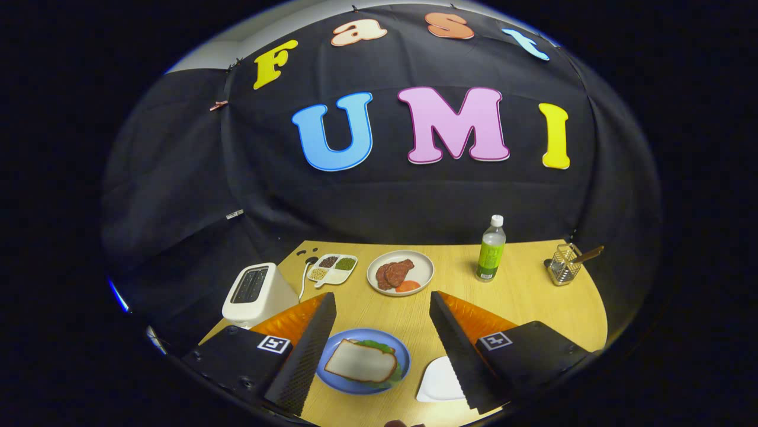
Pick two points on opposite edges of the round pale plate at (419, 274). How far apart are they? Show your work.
Real size ≈ 20.0 cm
Opposite edges: (367, 276), (433, 269)
Size in pixels = √((433 − 367)² + (276 − 269)²) = 66 px
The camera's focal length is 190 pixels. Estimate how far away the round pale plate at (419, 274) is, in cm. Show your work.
Distance from the camera = focal length × real size ÷ size in pixels = 190 × 20.0 ÷ 66 = 57.6 cm
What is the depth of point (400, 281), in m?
0.514
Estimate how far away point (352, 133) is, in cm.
60.6
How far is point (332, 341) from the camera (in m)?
0.339
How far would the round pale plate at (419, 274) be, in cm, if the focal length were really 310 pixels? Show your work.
Distance from the camera = focal length × real size ÷ size in pixels = 310 × 20.0 ÷ 66 = 93.9 cm
